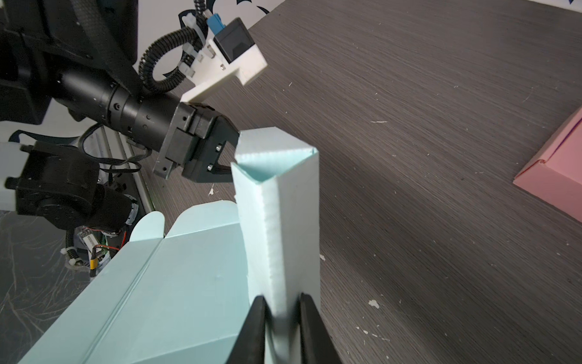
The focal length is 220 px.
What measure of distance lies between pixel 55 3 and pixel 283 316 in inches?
8.68

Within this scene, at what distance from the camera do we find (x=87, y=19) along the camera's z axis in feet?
0.435

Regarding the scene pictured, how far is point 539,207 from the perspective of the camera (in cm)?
24.4

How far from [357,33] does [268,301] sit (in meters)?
0.515

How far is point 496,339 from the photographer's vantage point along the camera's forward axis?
0.679 ft

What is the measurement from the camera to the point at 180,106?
175 millimetres

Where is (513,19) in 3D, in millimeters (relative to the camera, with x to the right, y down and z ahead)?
(368, -250, 367)

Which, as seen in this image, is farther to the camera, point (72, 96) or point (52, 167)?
point (52, 167)

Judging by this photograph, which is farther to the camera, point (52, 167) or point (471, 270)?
point (52, 167)

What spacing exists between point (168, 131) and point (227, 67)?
2.97 inches

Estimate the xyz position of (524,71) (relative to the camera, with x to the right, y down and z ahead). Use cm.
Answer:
(33.6, -14.8, 31.9)

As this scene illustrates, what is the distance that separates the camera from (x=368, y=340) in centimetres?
23.0

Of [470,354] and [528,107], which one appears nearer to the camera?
[470,354]

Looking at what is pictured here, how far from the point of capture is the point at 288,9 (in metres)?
0.564

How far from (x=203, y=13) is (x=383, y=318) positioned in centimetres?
33.1

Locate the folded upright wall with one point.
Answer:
(283,220)

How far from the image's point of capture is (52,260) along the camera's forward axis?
379mm

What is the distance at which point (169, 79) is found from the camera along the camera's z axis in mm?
200
